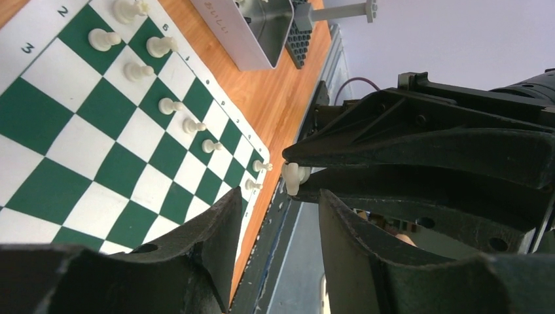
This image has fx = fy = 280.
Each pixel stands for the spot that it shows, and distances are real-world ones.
| the spot at (17,38) distance from the spot at (404,54) | 0.829 meters |
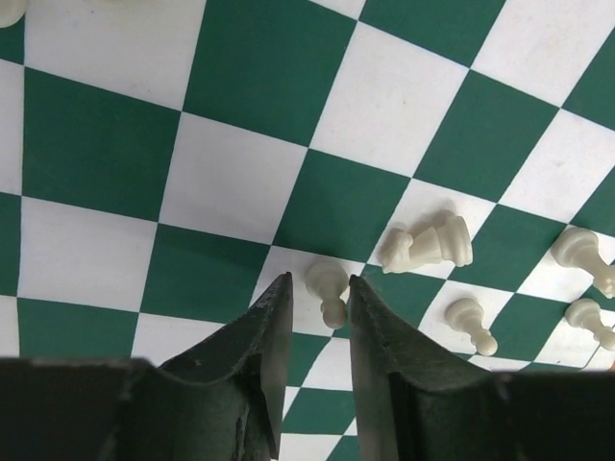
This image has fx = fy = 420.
| the spot at (264,217) distance from the spot at (68,414) | 0.106 meters |
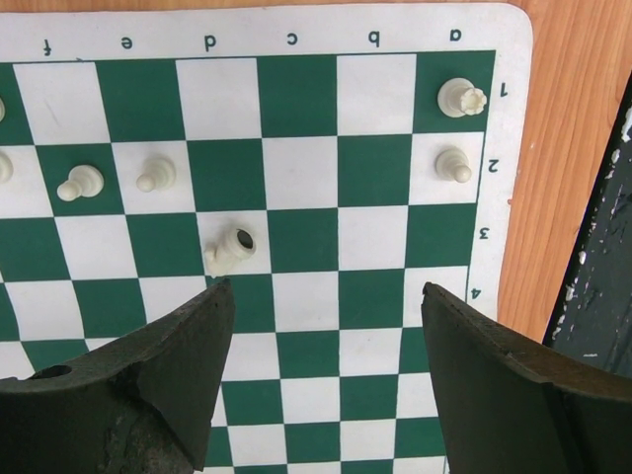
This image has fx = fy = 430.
| the spot at (472,131) distance from the spot at (253,216) | 0.120 meters |
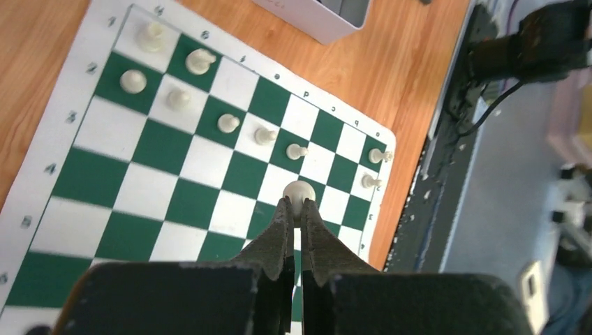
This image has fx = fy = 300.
| the spot at (297,134) distance from the spot at (137,138) | 0.145 meters |
